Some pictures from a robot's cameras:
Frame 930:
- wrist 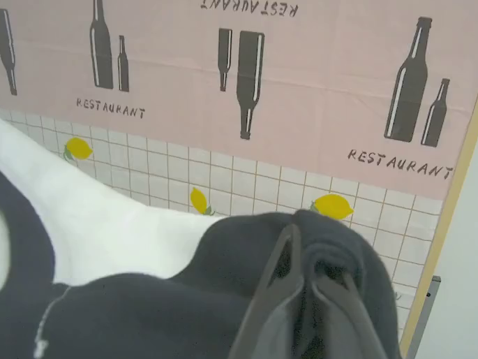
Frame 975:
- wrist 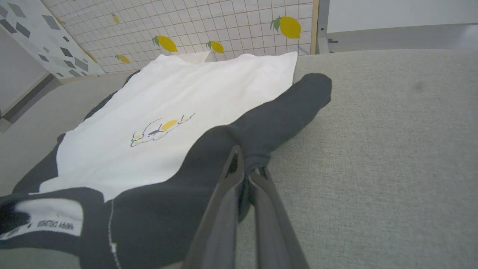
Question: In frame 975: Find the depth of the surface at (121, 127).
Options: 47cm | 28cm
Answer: 28cm

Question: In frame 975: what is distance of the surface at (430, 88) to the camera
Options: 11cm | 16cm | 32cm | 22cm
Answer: 22cm

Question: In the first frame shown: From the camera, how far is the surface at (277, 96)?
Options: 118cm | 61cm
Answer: 61cm

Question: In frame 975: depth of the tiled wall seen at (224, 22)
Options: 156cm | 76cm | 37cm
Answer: 76cm

